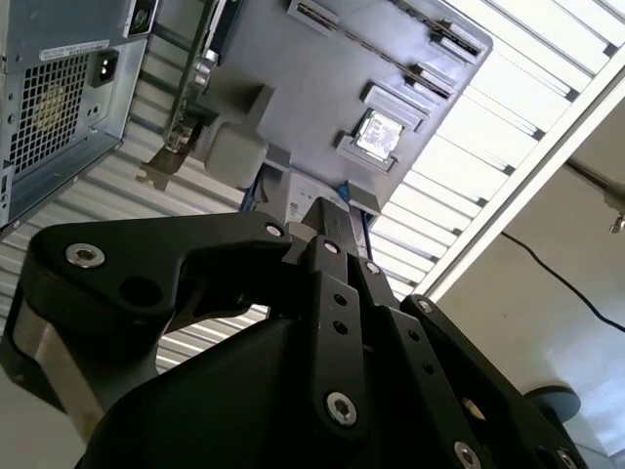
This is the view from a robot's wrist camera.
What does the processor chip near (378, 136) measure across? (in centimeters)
3.6 centimeters
